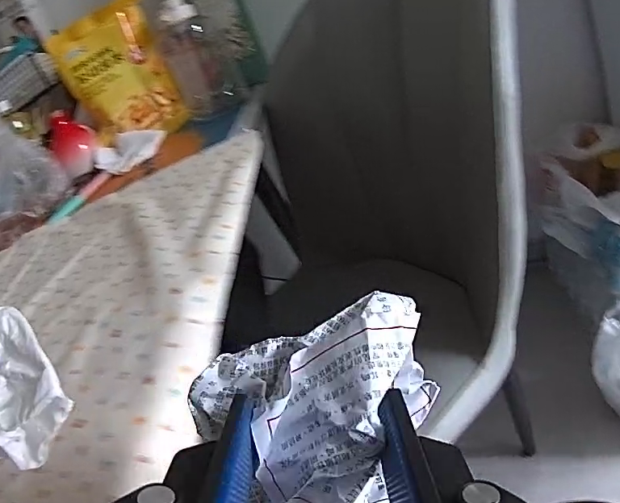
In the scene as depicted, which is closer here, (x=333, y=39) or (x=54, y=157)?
(x=333, y=39)

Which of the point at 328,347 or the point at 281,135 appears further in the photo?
the point at 281,135

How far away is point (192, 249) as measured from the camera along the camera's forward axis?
420 millimetres

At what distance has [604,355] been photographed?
2.481 ft

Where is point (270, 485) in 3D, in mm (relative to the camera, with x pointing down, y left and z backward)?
(61, 10, -119)

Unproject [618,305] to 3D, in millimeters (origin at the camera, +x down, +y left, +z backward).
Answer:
(87, -536, -739)

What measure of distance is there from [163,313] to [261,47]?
0.793m

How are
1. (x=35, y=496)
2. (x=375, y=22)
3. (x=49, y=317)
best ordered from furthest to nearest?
(x=375, y=22)
(x=49, y=317)
(x=35, y=496)

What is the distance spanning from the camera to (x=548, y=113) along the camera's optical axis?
1032mm

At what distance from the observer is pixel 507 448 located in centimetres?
88.8

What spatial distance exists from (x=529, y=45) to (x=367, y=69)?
51.9cm

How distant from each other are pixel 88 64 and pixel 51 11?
0.320m

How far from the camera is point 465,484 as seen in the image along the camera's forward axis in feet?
0.249

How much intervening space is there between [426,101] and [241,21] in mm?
482

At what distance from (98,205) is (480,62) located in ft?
1.702

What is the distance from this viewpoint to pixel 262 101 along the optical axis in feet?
2.618

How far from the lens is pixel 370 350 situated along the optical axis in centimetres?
11.9

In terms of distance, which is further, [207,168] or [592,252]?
[592,252]

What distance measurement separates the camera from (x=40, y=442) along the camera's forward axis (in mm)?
170

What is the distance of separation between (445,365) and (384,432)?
1.672 ft

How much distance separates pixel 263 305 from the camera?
695 mm

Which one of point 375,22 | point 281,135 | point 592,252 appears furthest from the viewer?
point 592,252

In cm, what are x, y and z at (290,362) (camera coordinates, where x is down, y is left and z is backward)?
(2.9, 0.5, -12.8)
